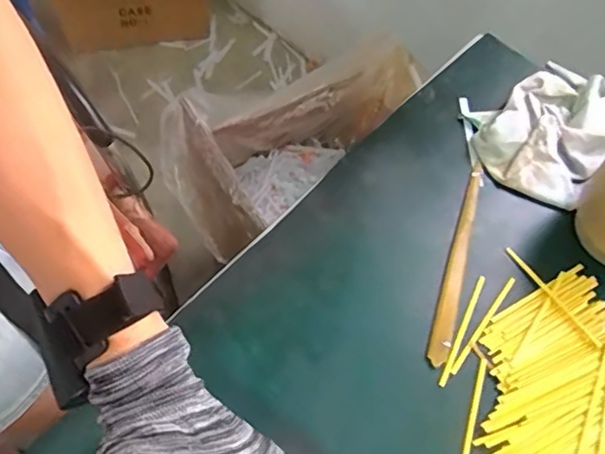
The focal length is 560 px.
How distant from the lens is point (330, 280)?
0.486 metres

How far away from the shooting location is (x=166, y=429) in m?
0.255

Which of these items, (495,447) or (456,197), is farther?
(456,197)

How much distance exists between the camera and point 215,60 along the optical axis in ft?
4.919

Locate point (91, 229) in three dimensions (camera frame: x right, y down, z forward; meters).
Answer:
(-0.108, 0.001, 0.280)

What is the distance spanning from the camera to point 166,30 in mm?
1435

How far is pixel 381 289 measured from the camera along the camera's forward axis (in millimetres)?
488

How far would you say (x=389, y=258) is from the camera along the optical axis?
1.653ft

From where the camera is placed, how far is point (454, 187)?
0.552 m

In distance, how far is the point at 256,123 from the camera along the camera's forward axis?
38.09 inches

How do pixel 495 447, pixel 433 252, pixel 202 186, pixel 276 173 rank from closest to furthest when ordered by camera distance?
pixel 495 447
pixel 433 252
pixel 202 186
pixel 276 173

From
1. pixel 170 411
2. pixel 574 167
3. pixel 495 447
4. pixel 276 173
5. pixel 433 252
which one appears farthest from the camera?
pixel 276 173

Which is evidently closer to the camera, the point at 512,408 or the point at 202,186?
the point at 512,408

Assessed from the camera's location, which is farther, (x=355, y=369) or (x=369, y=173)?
(x=369, y=173)

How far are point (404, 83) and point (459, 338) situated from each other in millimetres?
699

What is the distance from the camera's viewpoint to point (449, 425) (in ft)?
1.453

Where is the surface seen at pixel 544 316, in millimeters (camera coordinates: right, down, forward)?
(209, 77, 496)

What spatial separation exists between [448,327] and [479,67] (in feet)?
0.983

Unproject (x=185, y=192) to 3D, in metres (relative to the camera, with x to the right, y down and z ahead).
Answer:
(-0.191, -0.056, 0.902)

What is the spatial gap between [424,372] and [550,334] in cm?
11.8

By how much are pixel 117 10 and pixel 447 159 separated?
1.115m

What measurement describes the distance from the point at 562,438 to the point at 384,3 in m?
1.208

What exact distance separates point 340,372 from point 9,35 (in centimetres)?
33.5
